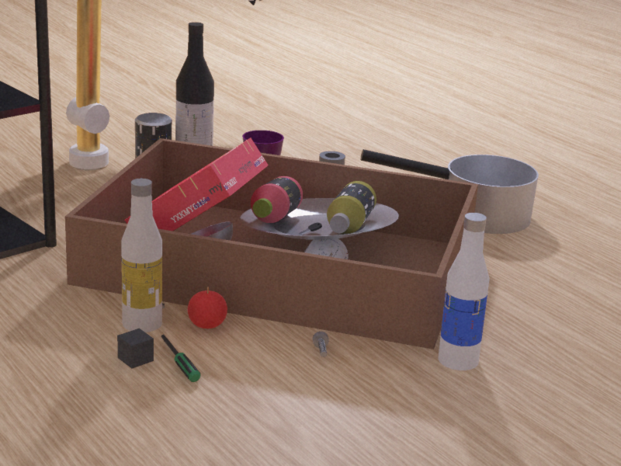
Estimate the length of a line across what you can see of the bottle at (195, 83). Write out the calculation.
True size ≈ 7.3 cm
Edges: (176, 83), (213, 83)
Size in pixels = 213 - 176 = 37 px
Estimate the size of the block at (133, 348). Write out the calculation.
True size ≈ 5.3 cm
Edges: (118, 354), (153, 342)
Size in pixels = sqrt((153 - 118)^2 + (354 - 342)^2) = 37 px
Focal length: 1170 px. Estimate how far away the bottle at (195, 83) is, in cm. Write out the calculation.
Depth = focal length * true size / size in pixels = 1170 * 7.3 / 37 = 230.8 cm
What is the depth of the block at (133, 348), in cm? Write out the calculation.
Depth = focal length * true size / size in pixels = 1170 * 5.3 / 37 = 167.6 cm
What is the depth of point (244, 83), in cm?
295.7
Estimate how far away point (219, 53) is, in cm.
319.7
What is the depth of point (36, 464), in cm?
144.1
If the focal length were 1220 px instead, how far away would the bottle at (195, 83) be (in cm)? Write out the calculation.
Depth = focal length * true size / size in pixels = 1220 * 7.3 / 37 = 240.7 cm
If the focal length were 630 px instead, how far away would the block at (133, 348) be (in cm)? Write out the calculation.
Depth = focal length * true size / size in pixels = 630 * 5.3 / 37 = 90.2 cm
